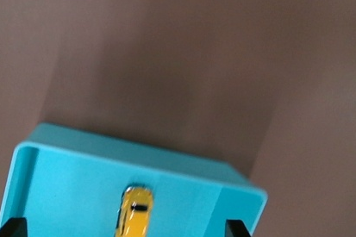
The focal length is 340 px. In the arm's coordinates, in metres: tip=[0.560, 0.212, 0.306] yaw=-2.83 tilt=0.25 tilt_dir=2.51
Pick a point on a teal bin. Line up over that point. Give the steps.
Teal bin: at (129, 150)
Spot straight below the gripper: (107, 83)
Offset right in the image ≈ 0.024 m
Offset up in the image ≈ -0.079 m
Image right, in the arm's axes = (cos(yaw), sin(yaw)) = (cos(-2.83), sin(-2.83)) = (-0.952, -0.307)
Image up, in the arm's axes = (-sin(yaw), cos(yaw)) = (0.307, -0.952)
Move = offset right * image right + offset up * image up = 0.024 * (-0.952, -0.307) + (-0.079) * (0.307, -0.952) = (-0.047, 0.068) m
New position = tip + move = (0.560, 0.212) + (-0.047, 0.068) = (0.513, 0.280) m
Distance to move = sqrt((-0.047)^2 + 0.068^2) = 0.083 m
Lined up to begin with (within 0.02 m)? 0.083 >= 0.02, so no
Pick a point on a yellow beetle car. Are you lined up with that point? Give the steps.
Yellow beetle car: at (133, 216)
Spot straight below the gripper: (107, 83)
Offset right in the image ≈ 0.026 m
Offset up in the image ≈ -0.187 m
Image right, in the arm's axes = (cos(yaw), sin(yaw)) = (cos(-2.83), sin(-2.83)) = (-0.952, -0.307)
Image up, in the arm's axes = (-sin(yaw), cos(yaw)) = (0.307, -0.952)
Move = offset right * image right + offset up * image up = 0.026 * (-0.952, -0.307) + (-0.187) * (0.307, -0.952) = (-0.082, 0.170) m
New position = tip + move = (0.560, 0.212) + (-0.082, 0.170) = (0.478, 0.382) m
Distance to move = sqrt((-0.082)^2 + 0.170^2) = 0.189 m
Lined up (within 0.02 m)? 0.189 >= 0.02, so no
